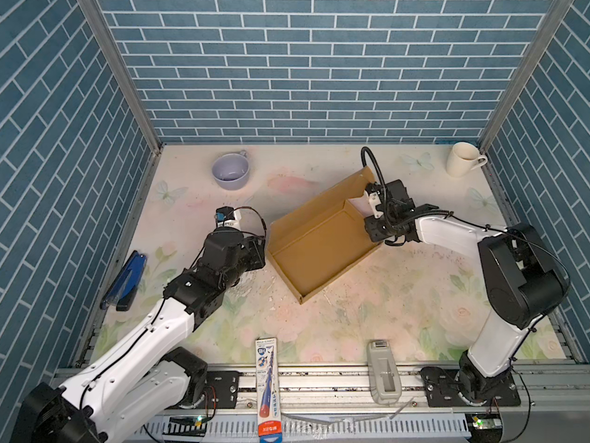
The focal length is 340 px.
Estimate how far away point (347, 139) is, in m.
1.274
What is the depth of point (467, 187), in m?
1.123
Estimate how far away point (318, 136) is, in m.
1.263
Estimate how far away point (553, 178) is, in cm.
93.1
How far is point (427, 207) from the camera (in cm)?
73.5
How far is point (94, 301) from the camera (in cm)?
91.6
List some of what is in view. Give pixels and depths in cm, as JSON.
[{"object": "white ceramic mug", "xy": [464, 157], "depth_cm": 108.4}, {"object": "aluminium front rail frame", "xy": [559, 411], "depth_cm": 75.8}, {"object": "blue stapler", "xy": [121, 294], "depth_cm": 87.3}, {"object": "grey white remote device", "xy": [386, 388], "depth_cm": 72.5}]
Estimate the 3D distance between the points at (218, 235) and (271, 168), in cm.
56.3
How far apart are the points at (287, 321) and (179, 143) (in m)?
0.763
